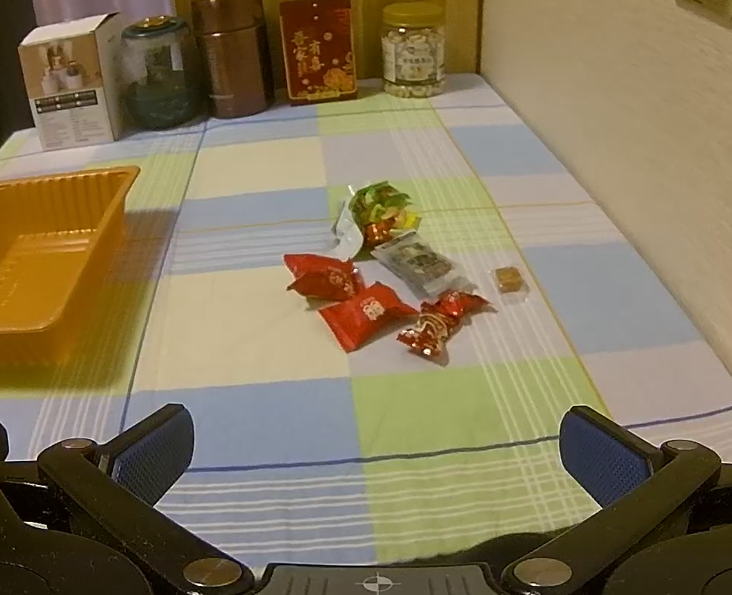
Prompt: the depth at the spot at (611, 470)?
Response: 10.3 cm

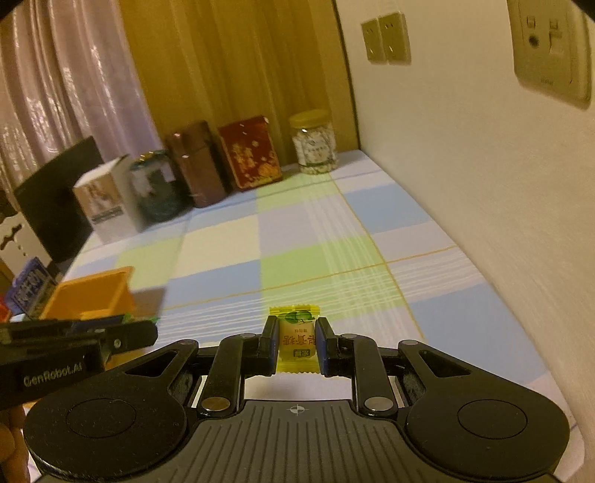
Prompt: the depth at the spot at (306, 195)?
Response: 57.0 cm

